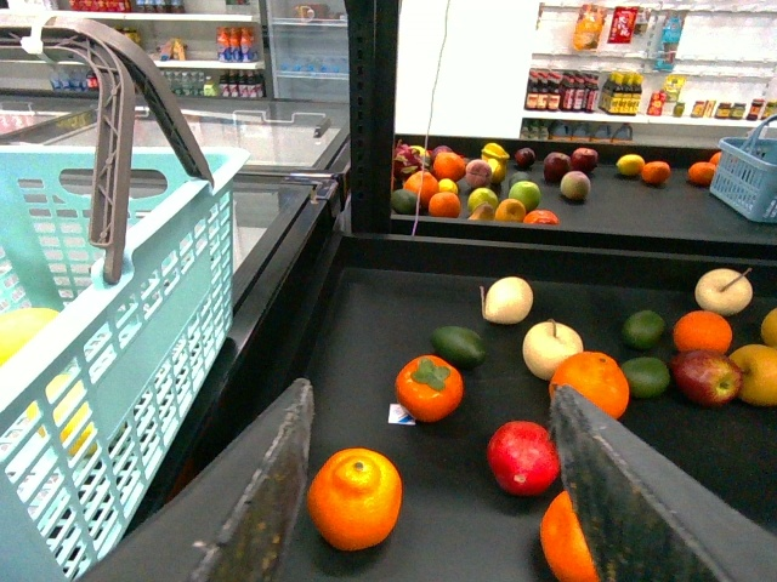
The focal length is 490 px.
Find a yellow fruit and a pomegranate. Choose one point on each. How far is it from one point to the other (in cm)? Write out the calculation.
Yellow fruit: pixel (771, 325), depth: about 75.2 cm
Pomegranate: pixel (522, 456), depth: about 50.9 cm
Gap in the image plane: about 47.5 cm
Depth gap = 75.2 - 50.9 = 24.3 cm
Distance = sqrt(gap in the image plane^2 + depth gap^2) = sqrt(47.5^2 + 24.3^2) = 53.4 cm
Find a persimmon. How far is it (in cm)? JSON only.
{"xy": [427, 388], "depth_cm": 60.4}
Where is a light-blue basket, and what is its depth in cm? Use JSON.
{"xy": [111, 352], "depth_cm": 27.5}
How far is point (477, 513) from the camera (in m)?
0.514
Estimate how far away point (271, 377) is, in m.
0.597
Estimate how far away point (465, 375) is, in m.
0.706
